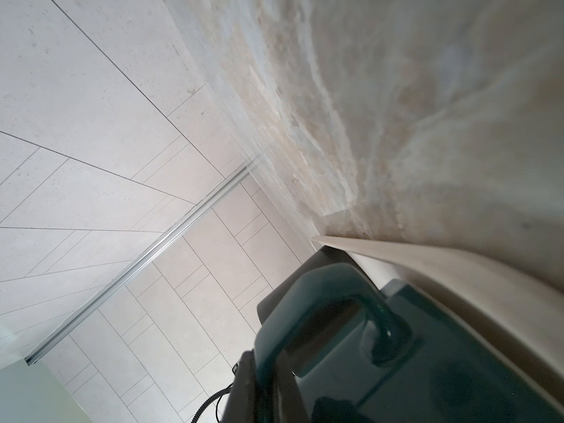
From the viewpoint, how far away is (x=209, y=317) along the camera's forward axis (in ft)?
2.48

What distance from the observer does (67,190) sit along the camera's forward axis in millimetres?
329

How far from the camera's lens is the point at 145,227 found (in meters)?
0.61

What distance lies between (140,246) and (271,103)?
0.72 metres

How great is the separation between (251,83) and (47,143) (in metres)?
0.27

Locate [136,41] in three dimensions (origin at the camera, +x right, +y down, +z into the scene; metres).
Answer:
(-0.154, -0.166, 0.250)

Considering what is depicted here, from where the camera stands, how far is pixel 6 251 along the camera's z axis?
1.070 ft

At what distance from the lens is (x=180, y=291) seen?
0.76 m

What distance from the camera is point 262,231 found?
0.77 m

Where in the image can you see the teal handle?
[306, 297]

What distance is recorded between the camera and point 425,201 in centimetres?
7.4

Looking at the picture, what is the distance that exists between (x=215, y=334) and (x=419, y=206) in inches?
32.33

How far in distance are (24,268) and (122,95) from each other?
0.36 m

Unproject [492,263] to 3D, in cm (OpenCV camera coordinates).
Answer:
(4.9, 1.2, 5.8)

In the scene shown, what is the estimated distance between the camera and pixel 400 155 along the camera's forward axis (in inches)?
2.77

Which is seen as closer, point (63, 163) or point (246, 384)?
point (246, 384)

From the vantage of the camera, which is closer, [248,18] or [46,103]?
[248,18]

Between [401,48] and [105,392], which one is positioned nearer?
[401,48]
